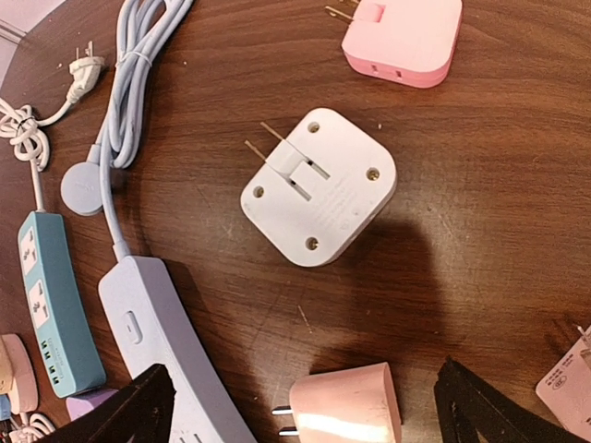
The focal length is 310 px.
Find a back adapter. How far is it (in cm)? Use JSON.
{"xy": [404, 41], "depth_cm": 13.1}
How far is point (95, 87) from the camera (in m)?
0.239
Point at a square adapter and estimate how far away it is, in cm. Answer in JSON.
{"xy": [319, 187], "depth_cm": 13.7}
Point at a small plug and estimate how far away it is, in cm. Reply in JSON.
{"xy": [346, 413], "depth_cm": 10.9}
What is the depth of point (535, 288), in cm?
11.4
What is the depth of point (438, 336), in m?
0.127
